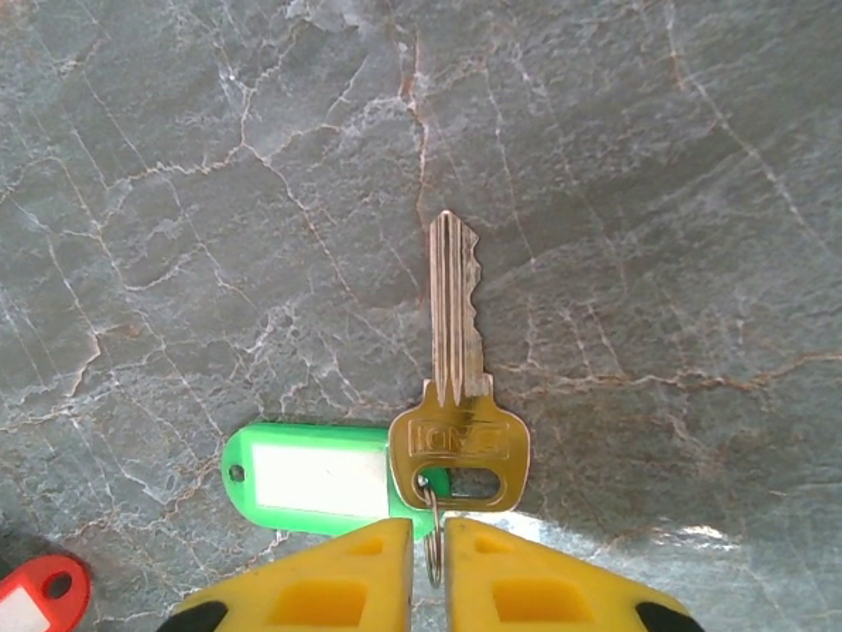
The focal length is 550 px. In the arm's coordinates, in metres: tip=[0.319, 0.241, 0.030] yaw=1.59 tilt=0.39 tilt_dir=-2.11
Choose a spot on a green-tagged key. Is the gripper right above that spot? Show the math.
Green-tagged key: at (295, 477)
Where the gripper would land: (447, 512)
Offset right in the picture ~ -0.032 m
Offset up in the picture ~ 0.002 m
Picture right, in the arm's axes = (cos(yaw), sin(yaw)) = (cos(1.59), sin(1.59)) = (-0.019, 1.000)
Picture up, in the arm's axes = (-sin(yaw), cos(yaw)) = (-1.000, -0.019)
Move = offset right * picture right + offset up * picture up = -0.032 * (-0.019, 1.000) + 0.002 * (-1.000, -0.019) = (-0.001, -0.032) m
New position = tip + move = (0.319, 0.241) + (-0.001, -0.032) = (0.318, 0.209) m
Length of the move = sqrt((-0.001)**2 + (-0.032)**2) = 0.032 m
Lined up (within 0.02 m)? 0.032 >= 0.02, so no
